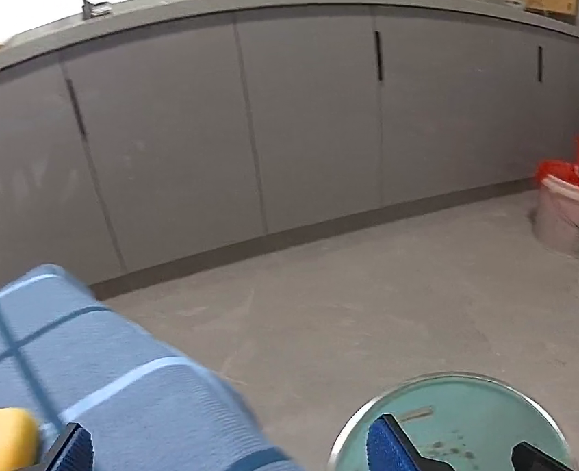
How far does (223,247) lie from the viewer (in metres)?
1.222

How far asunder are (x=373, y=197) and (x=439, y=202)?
303 mm

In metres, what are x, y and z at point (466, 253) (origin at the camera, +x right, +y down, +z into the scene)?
(0.560, 0.037, 1.258)

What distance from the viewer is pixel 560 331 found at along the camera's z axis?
0.934 m

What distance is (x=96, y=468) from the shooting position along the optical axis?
18.7 centimetres

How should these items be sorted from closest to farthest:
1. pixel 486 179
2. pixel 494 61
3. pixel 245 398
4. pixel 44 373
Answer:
pixel 44 373 → pixel 245 398 → pixel 494 61 → pixel 486 179

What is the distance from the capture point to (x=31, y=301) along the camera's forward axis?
33.7 centimetres

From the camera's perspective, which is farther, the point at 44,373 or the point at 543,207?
the point at 543,207

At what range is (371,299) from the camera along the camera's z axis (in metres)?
1.090

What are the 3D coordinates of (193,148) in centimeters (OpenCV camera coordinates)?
(-24.0, -23.0, 105.8)

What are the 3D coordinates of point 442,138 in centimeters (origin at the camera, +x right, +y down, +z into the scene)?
(51.8, -33.9, 134.5)

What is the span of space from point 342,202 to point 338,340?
0.488 metres

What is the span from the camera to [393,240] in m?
1.335

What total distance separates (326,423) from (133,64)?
906mm

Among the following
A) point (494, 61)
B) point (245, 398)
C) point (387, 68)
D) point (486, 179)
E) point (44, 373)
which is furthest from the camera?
point (486, 179)

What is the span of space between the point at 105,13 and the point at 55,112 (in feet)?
1.793

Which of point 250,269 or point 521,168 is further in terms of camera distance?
point 521,168

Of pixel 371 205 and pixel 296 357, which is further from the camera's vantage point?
pixel 371 205

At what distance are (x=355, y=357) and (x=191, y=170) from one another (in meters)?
0.622

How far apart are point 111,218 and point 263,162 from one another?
43.6 centimetres

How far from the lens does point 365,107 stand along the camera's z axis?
3.918 ft

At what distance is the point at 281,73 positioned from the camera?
106.0cm

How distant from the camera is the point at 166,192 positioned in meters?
1.080
